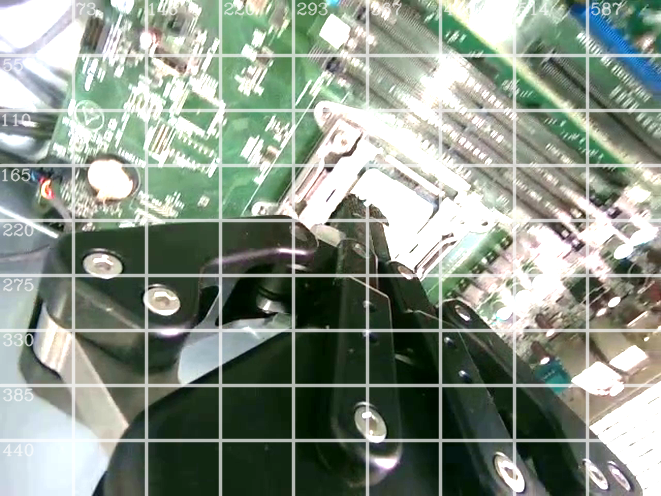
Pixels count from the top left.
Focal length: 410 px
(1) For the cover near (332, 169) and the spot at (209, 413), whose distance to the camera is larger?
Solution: cover near (332, 169)
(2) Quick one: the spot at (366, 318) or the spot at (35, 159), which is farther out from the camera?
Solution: spot at (35, 159)
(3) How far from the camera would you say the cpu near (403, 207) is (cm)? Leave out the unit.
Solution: 19.0
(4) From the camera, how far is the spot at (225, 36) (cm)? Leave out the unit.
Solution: 16.1
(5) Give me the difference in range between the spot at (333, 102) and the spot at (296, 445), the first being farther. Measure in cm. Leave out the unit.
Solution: 11.2
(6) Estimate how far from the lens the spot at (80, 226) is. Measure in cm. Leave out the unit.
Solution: 20.4
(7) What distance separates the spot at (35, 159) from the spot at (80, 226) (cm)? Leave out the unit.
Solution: 4.0
